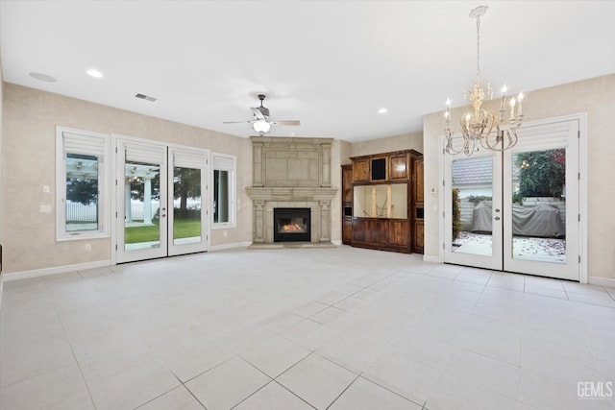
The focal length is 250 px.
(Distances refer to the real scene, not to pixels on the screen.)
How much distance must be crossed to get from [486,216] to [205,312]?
16.7 feet

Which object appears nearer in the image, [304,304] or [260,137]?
[304,304]

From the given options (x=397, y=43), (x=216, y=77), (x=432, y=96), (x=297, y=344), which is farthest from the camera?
(x=432, y=96)

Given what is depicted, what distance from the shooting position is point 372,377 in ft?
5.99

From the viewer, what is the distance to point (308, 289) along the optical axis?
3727 mm

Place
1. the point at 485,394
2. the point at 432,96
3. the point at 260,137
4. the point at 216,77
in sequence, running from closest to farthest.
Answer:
the point at 485,394
the point at 216,77
the point at 432,96
the point at 260,137

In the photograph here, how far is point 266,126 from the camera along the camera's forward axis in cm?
457

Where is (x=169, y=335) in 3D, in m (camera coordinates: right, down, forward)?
(-1.32, 1.25, 2.43)

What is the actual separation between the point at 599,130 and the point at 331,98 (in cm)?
422

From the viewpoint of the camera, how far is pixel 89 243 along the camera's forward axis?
16.1ft

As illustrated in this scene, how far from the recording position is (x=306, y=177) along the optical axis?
25.4ft

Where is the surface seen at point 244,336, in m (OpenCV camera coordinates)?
(-0.60, 1.25, 2.41)

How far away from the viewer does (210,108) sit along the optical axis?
5.21 metres

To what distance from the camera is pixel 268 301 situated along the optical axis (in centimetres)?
328

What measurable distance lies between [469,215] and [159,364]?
18.0ft

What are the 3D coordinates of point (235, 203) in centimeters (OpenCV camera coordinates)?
(-207, -6, 734)

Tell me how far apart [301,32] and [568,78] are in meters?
4.21

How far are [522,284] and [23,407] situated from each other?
5.59 m

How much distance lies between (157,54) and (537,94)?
598 cm

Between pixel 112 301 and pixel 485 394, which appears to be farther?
pixel 112 301

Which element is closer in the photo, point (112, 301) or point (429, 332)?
point (429, 332)

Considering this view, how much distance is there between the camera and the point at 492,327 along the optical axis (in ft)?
8.41

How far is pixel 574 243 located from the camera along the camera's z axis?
4.09m
